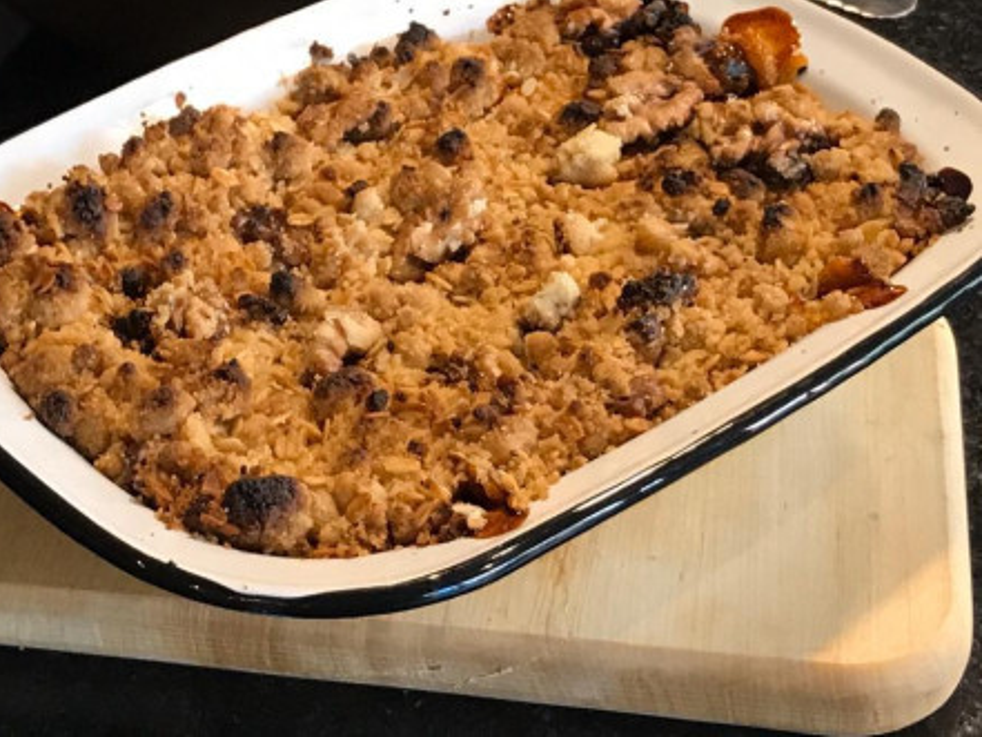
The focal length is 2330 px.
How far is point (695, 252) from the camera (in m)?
0.653
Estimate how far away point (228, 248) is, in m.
0.657
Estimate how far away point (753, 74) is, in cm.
71.2
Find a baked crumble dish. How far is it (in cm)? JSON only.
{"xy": [442, 272], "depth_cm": 65.7}
